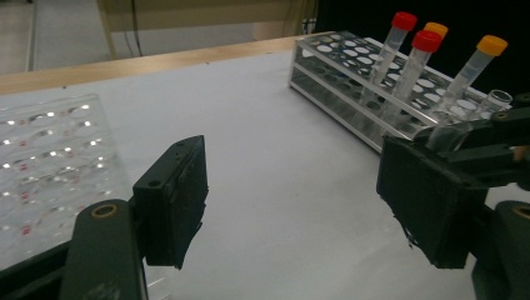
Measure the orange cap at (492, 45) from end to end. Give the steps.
Real span ≈ 2.0 cm
Edges: (481, 40), (502, 50)
Span in pixels = √((502 − 481)² + (50 − 40)²) = 23 px
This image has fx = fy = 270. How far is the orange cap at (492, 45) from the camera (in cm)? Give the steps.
Distance from the camera = focal length × real span ÷ span in pixels = 270 × 2.0 ÷ 23 = 23.5 cm
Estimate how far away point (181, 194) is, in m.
0.077
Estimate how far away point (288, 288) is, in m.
0.195
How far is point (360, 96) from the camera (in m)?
0.328
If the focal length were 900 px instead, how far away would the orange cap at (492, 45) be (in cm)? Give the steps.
Distance from the camera = focal length × real span ÷ span in pixels = 900 × 2.0 ÷ 23 = 78.3 cm
